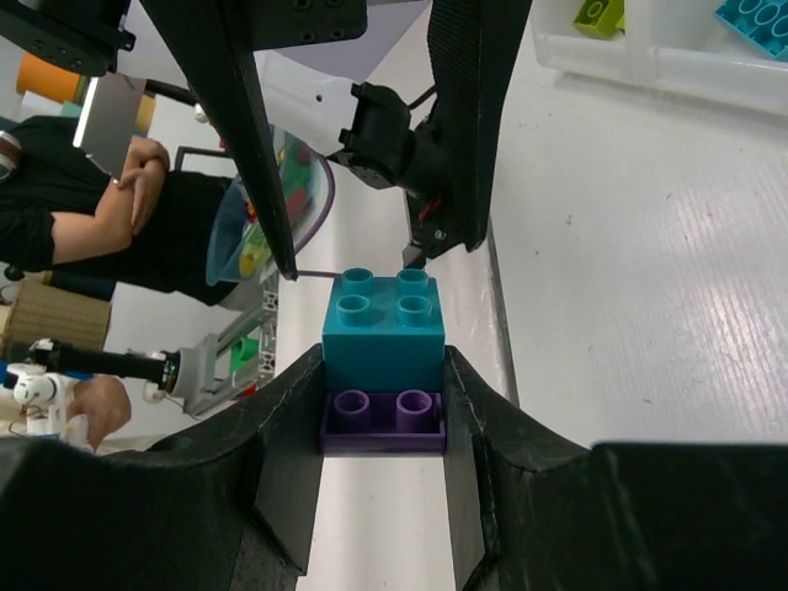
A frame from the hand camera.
As a shutter curtain closes across the frame starting from the left, which is hidden last, the lime green brick @ (597, 19) or the purple lego @ (365, 424)?
The lime green brick.

Tearing strips off a print of this image starting at its bottom, which of the turquoise brick @ (384, 337) or the lime green brick @ (597, 19) is torn away first?
The turquoise brick.

To slide the purple lego @ (365, 424) away from the lime green brick @ (597, 19), which way should I push it, left or right, from the camera's view?
Left.

Going by the picture, should the white tray @ (677, 48) be shifted right or left to make it less off-centre?
Left.

